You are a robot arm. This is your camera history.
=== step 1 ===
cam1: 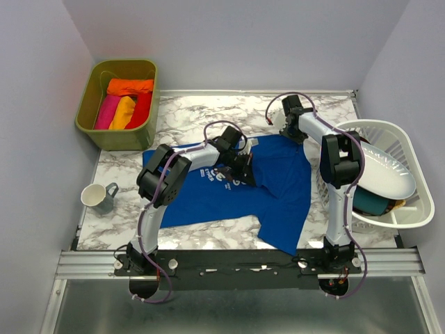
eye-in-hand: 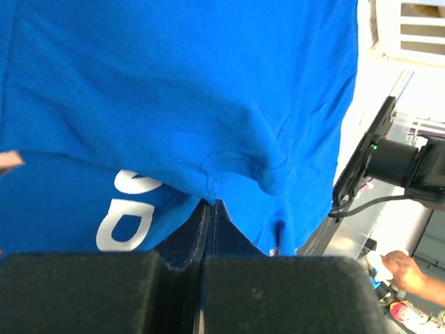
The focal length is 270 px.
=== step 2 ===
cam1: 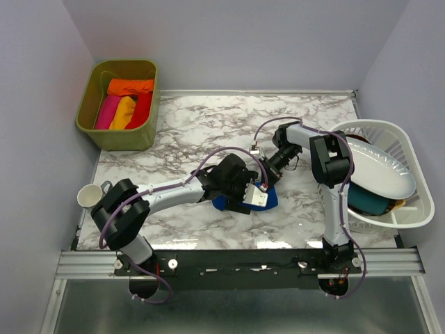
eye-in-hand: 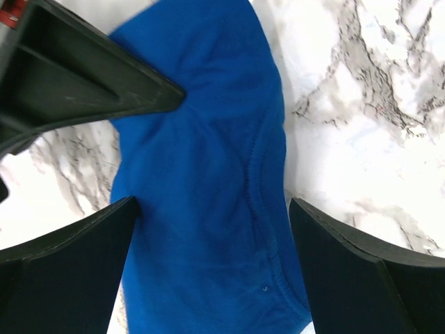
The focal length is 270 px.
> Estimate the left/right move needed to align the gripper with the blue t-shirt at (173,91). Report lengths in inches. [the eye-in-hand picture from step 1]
It's 0.6 inches left.
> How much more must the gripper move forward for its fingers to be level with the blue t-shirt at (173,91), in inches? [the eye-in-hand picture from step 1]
0.6 inches along the approach axis.
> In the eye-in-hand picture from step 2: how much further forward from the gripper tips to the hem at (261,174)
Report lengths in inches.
Something like 0.8 inches.
